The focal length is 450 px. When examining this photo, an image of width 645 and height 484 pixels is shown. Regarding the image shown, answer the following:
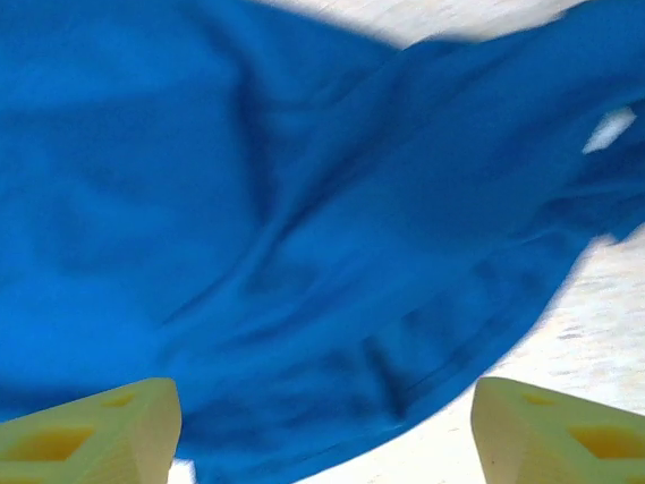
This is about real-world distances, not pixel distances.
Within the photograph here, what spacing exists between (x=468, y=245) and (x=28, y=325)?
0.241 meters

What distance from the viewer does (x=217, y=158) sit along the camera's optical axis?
24.7cm

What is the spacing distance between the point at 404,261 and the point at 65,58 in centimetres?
24.3

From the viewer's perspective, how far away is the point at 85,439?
6.8 centimetres

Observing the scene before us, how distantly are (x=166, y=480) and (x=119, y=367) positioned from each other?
16.6 cm

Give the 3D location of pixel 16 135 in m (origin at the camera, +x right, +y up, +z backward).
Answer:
(-0.183, 0.064, -0.259)

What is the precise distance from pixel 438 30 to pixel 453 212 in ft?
0.376

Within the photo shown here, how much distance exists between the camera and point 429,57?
250 millimetres

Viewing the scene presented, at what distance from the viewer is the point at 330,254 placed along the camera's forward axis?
0.230m

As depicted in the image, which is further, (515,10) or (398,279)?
(515,10)

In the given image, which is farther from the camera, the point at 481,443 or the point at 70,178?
the point at 70,178

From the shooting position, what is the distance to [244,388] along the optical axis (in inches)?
9.36

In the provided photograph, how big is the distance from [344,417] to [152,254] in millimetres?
134

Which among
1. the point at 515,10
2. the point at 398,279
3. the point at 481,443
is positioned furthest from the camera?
the point at 515,10

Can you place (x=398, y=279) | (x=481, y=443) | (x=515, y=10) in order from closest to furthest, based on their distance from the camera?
(x=481, y=443), (x=398, y=279), (x=515, y=10)

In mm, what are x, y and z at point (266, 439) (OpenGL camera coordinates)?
(-29, -104, -235)

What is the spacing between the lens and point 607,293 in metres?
0.237

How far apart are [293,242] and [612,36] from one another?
21.0cm

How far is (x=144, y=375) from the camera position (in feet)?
0.771

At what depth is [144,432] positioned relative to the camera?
0.257 feet

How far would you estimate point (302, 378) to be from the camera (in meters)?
0.238

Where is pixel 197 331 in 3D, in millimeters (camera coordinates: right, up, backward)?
(-65, -47, -232)

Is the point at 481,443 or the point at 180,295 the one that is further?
the point at 180,295
